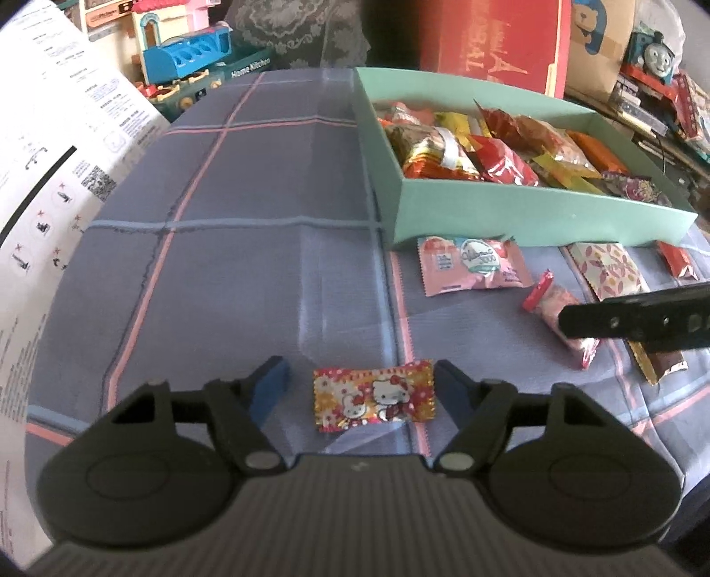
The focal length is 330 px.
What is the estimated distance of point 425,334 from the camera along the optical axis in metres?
0.182

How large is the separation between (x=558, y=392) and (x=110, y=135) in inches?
20.81

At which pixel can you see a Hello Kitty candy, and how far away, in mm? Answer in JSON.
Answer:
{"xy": [373, 400], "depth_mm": 152}

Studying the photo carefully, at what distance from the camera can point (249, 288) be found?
0.194 m

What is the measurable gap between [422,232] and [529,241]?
92 mm

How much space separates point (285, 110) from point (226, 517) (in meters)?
0.408

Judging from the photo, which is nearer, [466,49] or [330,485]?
[330,485]

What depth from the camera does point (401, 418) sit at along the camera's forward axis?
0.489ft

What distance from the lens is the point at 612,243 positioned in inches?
9.51

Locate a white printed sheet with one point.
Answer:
[57, 155]

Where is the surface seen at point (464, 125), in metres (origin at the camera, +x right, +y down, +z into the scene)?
(0.110, -0.165, 0.301)

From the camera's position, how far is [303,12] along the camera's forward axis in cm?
72.8

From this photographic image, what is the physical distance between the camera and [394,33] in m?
0.708

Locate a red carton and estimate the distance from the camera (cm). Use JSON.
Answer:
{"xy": [492, 39], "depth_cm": 51.4}

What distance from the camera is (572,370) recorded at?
6.65 inches

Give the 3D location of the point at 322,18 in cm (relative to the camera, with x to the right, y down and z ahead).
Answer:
(-10.2, -77.0, 72.2)

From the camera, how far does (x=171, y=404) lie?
7.7 centimetres

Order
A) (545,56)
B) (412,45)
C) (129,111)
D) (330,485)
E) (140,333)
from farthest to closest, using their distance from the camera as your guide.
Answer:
1. (412,45)
2. (545,56)
3. (129,111)
4. (140,333)
5. (330,485)

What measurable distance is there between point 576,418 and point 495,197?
15.1 cm
